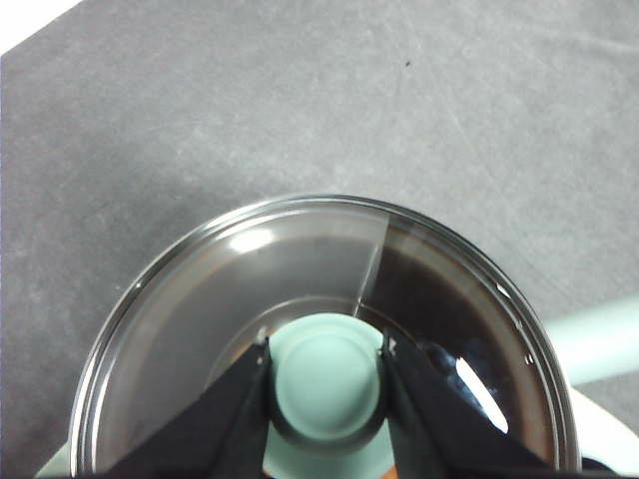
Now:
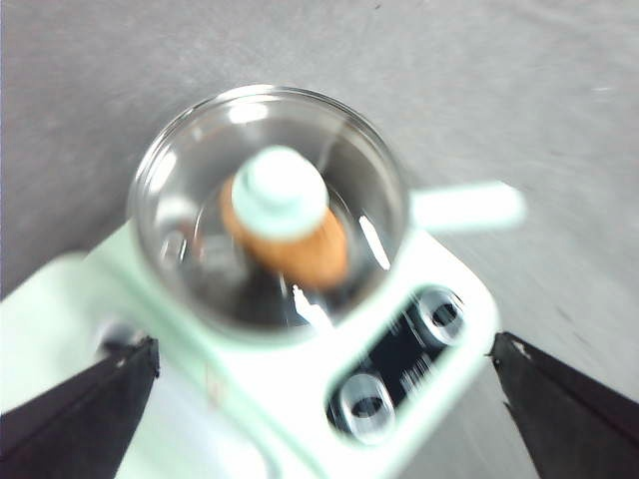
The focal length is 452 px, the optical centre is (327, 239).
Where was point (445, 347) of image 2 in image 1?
out of view
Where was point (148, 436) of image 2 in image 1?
out of view
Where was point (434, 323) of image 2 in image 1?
out of view
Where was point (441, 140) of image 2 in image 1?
[516, 215]
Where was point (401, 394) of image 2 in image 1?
out of view
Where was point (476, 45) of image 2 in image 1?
[537, 92]
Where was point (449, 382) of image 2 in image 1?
out of view
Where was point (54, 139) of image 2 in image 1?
[22, 272]
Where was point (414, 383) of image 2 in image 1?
out of view
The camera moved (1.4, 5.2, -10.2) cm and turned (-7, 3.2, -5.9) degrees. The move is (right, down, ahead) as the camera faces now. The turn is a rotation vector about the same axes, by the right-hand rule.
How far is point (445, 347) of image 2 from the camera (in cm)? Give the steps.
Match in image 1: out of view, so can't triangulate
Estimated depth ≈ 33.1 cm
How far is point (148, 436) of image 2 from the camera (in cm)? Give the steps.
Match in image 1: out of view, so can't triangulate
Estimated depth ≈ 26.8 cm
